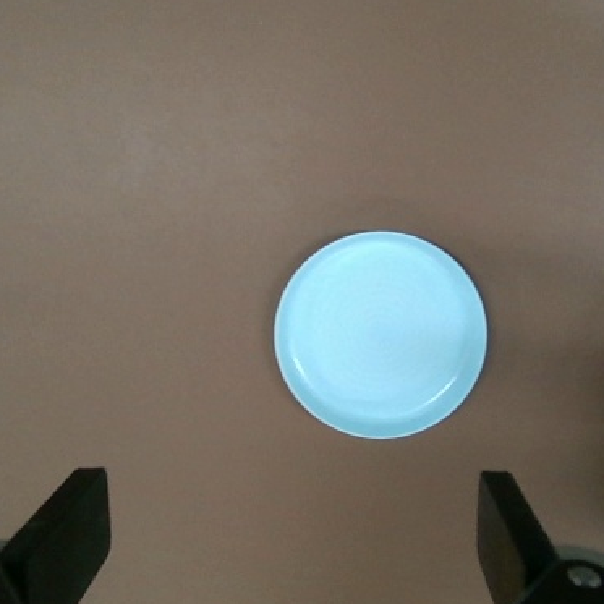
how wide would u say the light blue plate @ (379, 336) is
About 0.186 m.
